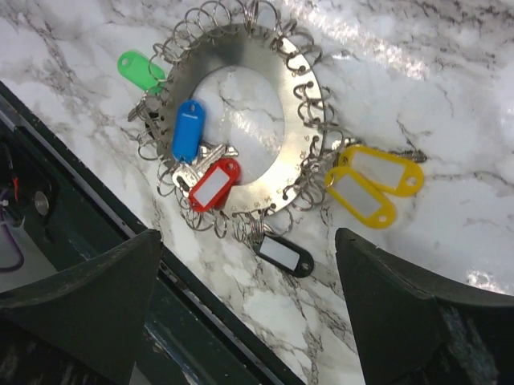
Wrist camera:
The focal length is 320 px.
1. If motion from the red-tagged key at (222,176)'s position to the yellow-tagged key at (350,188)'s position continued one more equal step, would it end up to the left or right of the yellow-tagged key at (350,188)? Format: JSON
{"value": "right"}
2. Suppose the frame gets spun around a half turn. Would the yellow-tagged key at (350,188) then be to the left or right of the red-tagged key at (222,176)? Format: JSON
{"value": "left"}
3. Ranking the objects by how close they appear to the image's bottom edge, closest first, does the yellow-tagged key at (350,188) rank above the blue tag at (188,124)? Format: JSON
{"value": "yes"}
